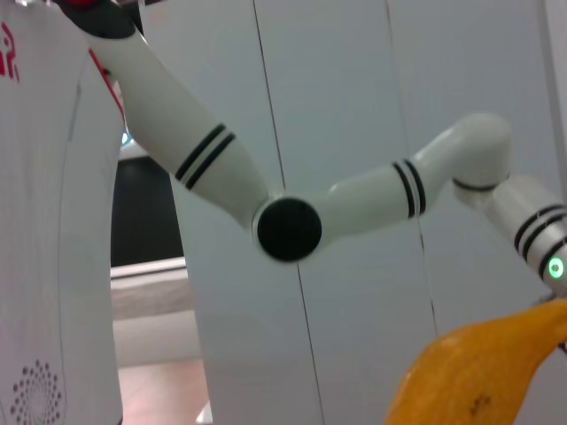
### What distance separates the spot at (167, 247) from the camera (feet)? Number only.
14.0

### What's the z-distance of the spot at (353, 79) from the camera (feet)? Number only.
4.7

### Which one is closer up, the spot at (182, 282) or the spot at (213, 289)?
spot at (213, 289)

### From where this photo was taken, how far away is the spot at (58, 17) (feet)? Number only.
1.2

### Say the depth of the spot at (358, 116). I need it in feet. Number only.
4.8

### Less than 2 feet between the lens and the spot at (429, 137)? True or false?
false

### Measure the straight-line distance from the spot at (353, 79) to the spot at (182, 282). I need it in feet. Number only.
10.6

